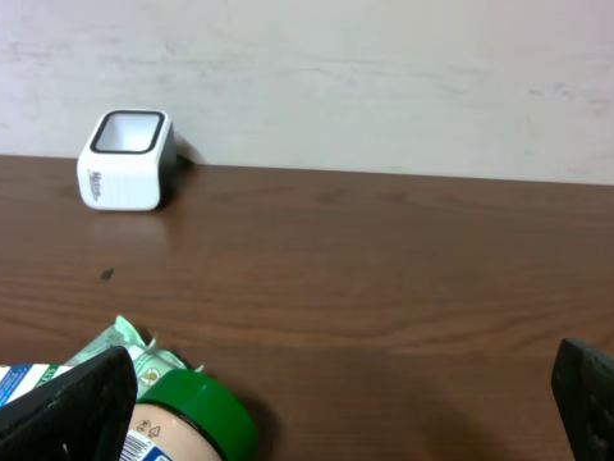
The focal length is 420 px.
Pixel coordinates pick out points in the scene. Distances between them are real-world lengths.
(1) Distance, the spot at (530, 387) to the spot at (365, 86)?
Solution: roughly 40.3 centimetres
(2) Tell me the distance from the viewpoint to the spot at (430, 226).
Solution: roughly 47.6 centimetres
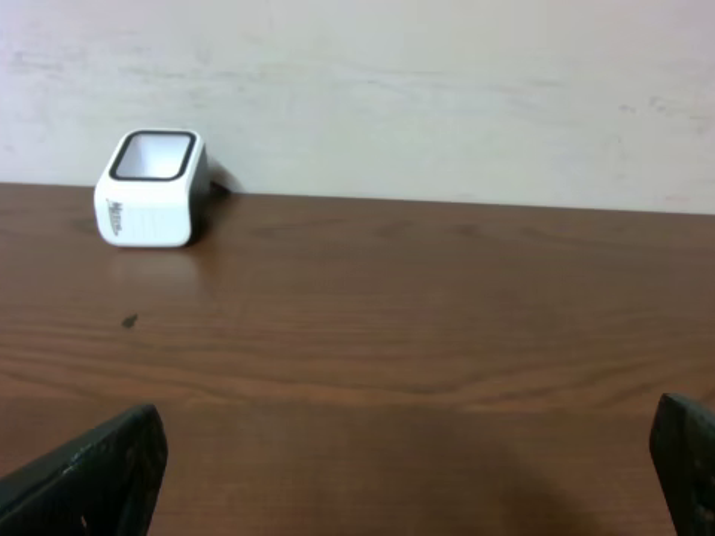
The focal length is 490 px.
(3) Distance, the spot at (209, 451) to the spot at (122, 509)?
Solution: roughly 22.0 centimetres
(4) Tell me the distance from the viewpoint to the spot at (148, 52).
Solution: roughly 53.8 centimetres
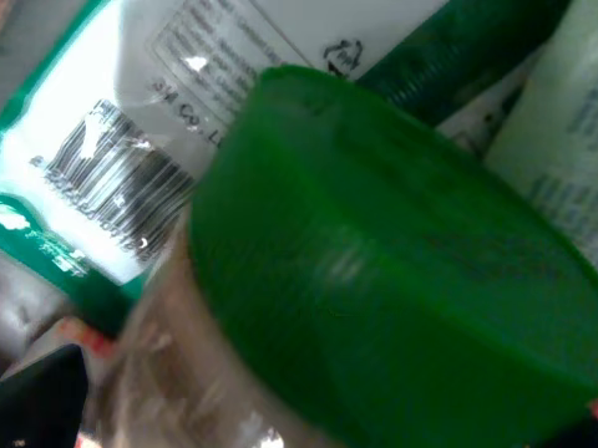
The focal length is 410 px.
(5) Distance, the spot at (10, 337) to the spot at (537, 65)?
Solution: roughly 17.3 centimetres
(6) Tell me the distance from the viewpoint to the spot at (41, 76).
Solution: roughly 8.7 centimetres
